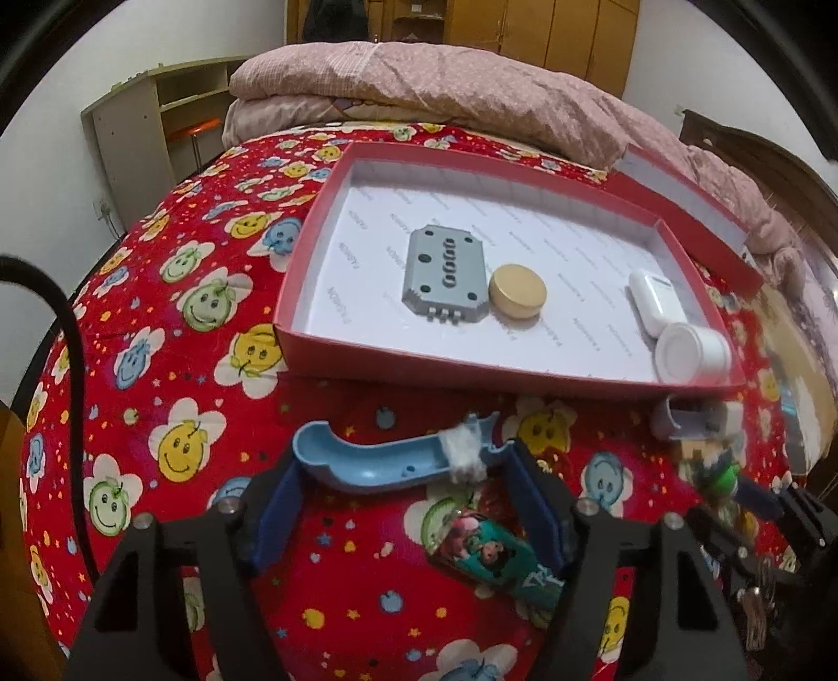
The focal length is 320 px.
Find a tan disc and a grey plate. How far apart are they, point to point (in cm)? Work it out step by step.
Tan disc: at (518, 291), depth ≈ 15.1 cm
Grey plate: at (445, 273), depth ≈ 16.0 cm
Gap in the image plane ≈ 3.7 cm
Depth gap = 16.0 - 15.1 = 0.9 cm
Total distance = √(gap in the image plane² + depth gap²) = √(3.7² + 0.9²) = 3.8 cm
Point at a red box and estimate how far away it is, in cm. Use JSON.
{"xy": [502, 375], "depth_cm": 10.9}
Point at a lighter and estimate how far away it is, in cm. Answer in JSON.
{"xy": [492, 561], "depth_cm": 9.4}
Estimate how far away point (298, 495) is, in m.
0.096
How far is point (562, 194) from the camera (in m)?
0.211
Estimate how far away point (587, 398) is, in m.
0.136
